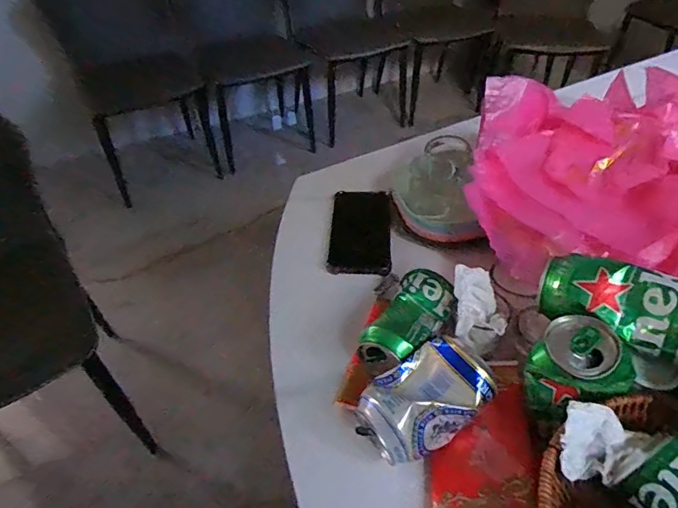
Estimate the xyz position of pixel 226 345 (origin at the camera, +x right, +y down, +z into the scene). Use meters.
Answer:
(-0.337, 0.275, 1.400)

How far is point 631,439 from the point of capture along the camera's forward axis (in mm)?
340

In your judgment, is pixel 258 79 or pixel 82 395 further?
pixel 258 79

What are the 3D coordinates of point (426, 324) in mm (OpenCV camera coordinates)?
(81, 65, 430)

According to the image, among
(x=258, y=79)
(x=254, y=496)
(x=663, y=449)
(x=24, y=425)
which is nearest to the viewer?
(x=663, y=449)

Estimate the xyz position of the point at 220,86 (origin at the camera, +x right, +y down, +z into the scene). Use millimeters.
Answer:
(-485, -686, 1916)

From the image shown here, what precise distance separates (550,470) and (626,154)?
0.340 metres

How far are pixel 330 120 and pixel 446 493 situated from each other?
2125mm

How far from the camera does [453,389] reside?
378 mm

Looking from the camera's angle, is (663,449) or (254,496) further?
(254,496)

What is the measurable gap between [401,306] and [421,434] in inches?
4.64

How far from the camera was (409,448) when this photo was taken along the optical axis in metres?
0.366

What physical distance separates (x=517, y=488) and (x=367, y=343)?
163 mm

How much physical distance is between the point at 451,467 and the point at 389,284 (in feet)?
0.726

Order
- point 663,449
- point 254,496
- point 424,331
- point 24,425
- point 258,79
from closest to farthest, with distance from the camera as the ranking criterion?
point 663,449
point 424,331
point 254,496
point 24,425
point 258,79

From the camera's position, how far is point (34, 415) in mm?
1268

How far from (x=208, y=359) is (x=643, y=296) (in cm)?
123.5

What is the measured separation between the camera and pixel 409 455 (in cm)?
36.6

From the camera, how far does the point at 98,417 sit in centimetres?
133.8

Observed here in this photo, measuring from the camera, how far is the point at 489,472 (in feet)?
1.204

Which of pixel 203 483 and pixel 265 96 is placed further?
pixel 265 96

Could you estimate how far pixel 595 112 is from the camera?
52.5cm

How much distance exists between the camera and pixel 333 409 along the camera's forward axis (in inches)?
17.05
